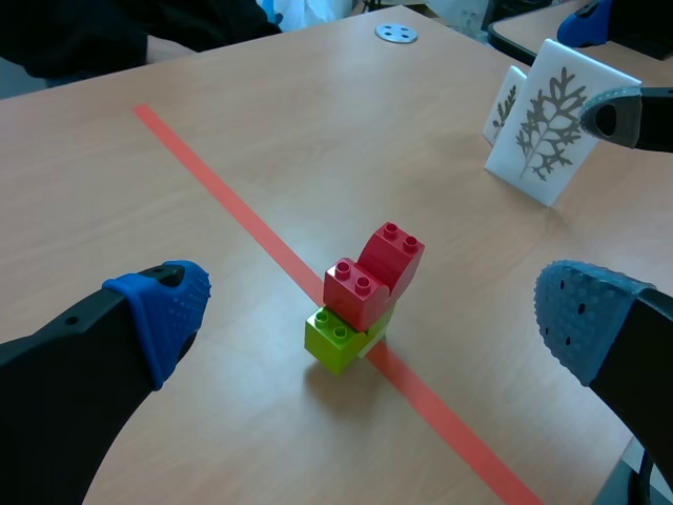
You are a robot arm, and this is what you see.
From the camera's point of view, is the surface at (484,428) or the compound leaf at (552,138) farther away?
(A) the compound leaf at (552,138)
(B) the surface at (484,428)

A

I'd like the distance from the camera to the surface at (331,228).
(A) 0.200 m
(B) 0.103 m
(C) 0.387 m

C

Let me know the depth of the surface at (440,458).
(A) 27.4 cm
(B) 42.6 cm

A

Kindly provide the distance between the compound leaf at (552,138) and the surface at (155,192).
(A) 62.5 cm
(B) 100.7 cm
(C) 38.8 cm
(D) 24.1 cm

C

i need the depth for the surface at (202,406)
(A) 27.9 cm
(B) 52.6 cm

A

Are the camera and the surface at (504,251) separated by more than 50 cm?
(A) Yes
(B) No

B

